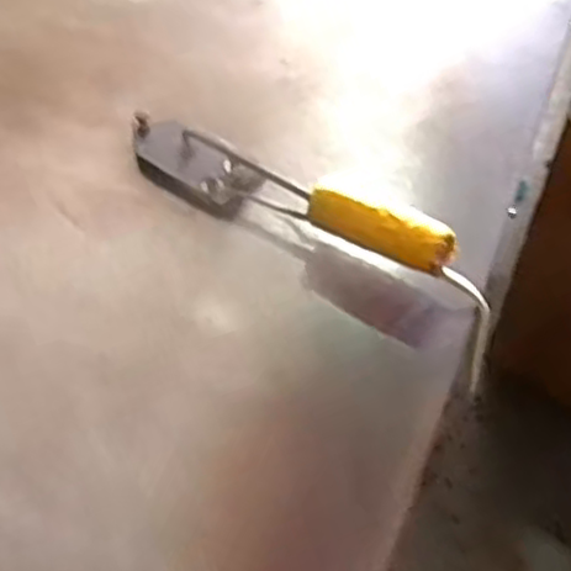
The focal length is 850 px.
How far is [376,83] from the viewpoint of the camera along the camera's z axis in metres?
0.702

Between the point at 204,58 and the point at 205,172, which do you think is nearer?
the point at 205,172

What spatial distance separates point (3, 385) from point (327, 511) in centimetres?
22.2

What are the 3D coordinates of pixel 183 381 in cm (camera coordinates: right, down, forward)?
(-6.4, 6.2, 56.2)

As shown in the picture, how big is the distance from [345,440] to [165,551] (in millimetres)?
123

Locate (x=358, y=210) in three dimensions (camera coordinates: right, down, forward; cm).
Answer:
(5.0, -5.1, 57.3)

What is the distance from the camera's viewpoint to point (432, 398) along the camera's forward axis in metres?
0.542

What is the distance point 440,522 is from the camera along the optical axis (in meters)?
1.255

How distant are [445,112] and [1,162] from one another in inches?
13.77

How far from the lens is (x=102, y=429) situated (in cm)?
54.4

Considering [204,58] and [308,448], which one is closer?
[308,448]

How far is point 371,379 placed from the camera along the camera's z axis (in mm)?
547

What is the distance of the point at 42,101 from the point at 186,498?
0.360 meters

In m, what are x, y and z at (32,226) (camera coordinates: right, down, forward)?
(-0.178, -0.042, 0.638)

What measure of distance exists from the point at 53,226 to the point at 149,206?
2.69 inches

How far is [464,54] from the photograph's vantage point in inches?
28.19

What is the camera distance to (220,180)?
638 millimetres

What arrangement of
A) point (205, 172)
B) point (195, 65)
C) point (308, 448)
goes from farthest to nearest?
point (195, 65) > point (205, 172) > point (308, 448)

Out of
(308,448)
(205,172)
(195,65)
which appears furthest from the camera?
(195,65)

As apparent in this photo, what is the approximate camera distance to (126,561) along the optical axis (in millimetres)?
497

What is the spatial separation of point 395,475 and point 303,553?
2.81 inches

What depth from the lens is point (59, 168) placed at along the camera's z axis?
67.0 centimetres

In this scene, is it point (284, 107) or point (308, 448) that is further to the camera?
point (284, 107)
